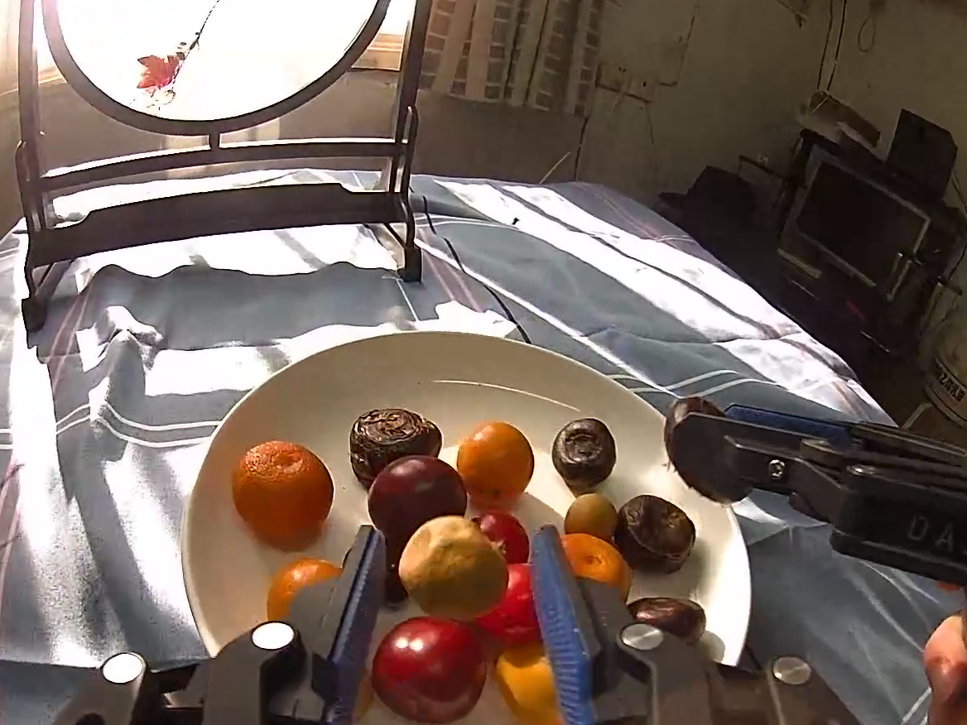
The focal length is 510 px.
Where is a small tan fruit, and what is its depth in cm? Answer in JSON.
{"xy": [454, 568], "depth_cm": 11.8}
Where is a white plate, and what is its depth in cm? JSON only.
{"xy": [461, 390], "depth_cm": 29.8}
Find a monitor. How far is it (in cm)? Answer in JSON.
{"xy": [859, 221], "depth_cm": 108.2}
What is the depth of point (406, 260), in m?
0.436
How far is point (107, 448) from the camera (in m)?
0.220
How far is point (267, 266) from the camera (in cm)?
42.2
